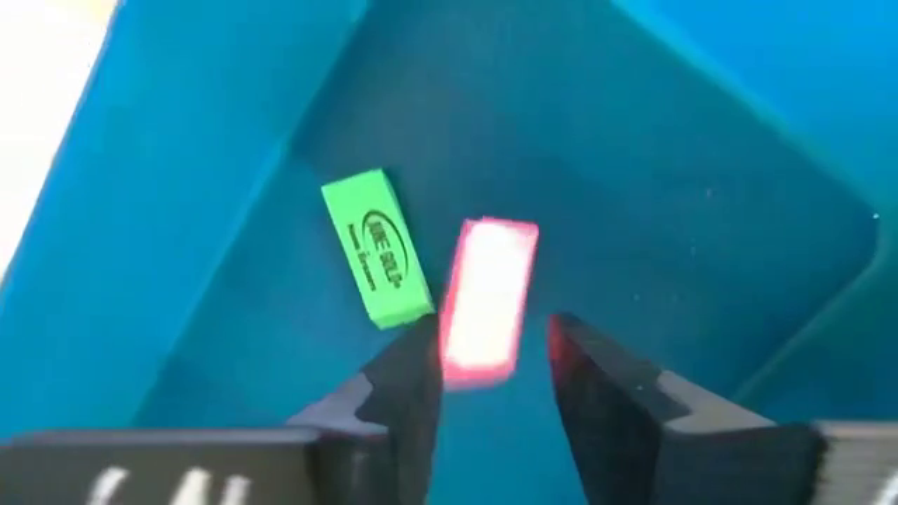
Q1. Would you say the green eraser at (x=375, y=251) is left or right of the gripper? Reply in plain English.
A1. In this image, the green eraser at (x=375, y=251) sits on the gripper's left.

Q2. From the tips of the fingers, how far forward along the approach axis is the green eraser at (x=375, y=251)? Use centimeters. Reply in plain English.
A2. Depth-wise, along the approach, the green eraser at (x=375, y=251) lies in front of the fingers by 3.5 centimeters.

